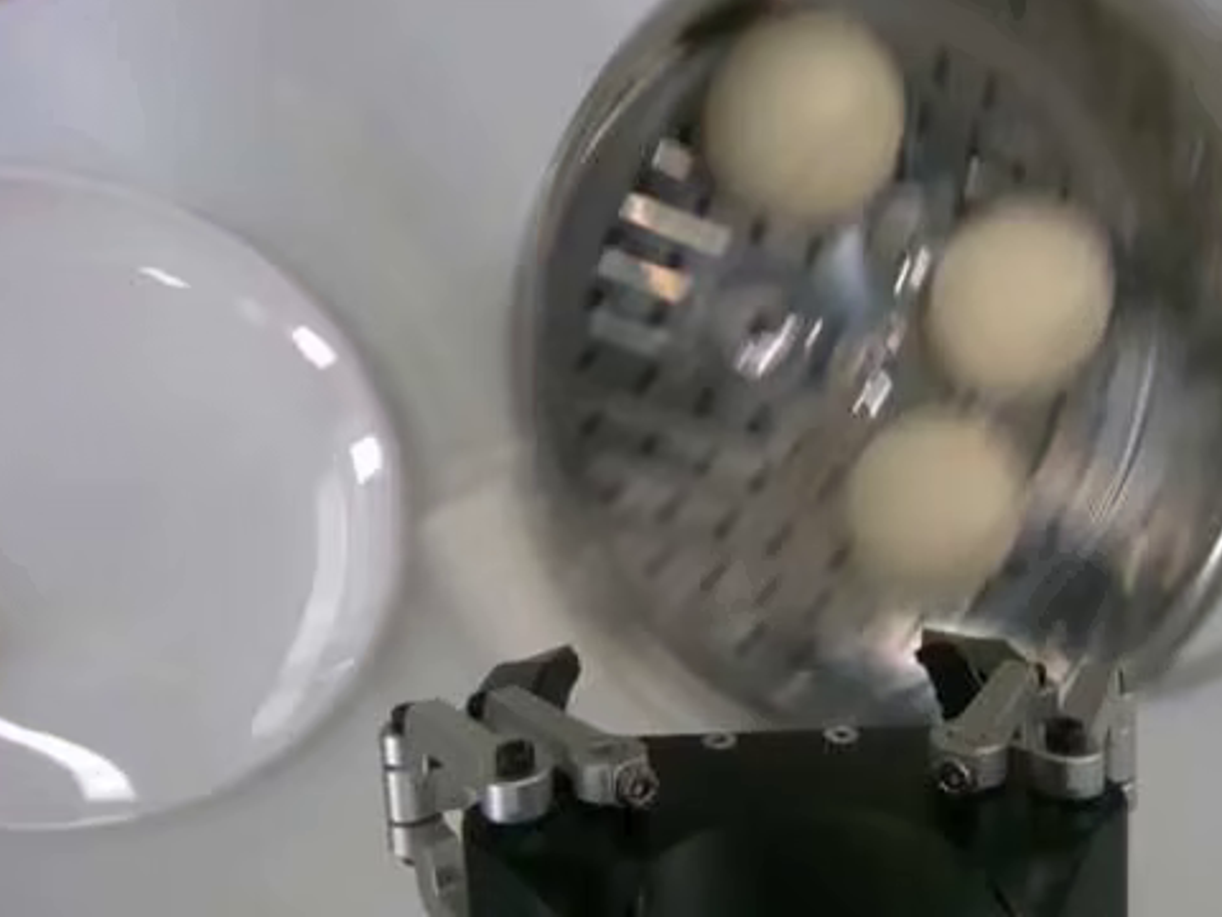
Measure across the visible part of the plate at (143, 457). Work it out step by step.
True size ≈ 32.1 cm
Edge pixels: (143, 197), (143, 816)
Size in the image = 816 − 197 = 619 px
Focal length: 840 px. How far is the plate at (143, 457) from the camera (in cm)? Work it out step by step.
Depth = focal length × true size ÷ size in the image = 840 × 32.1 ÷ 619 = 43.6 cm
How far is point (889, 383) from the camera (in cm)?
36.6
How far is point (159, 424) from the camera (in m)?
0.420
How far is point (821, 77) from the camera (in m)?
0.291
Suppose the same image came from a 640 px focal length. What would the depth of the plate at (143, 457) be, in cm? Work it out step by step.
Depth = focal length × true size ÷ size in the image = 640 × 32.1 ÷ 619 = 33.2 cm
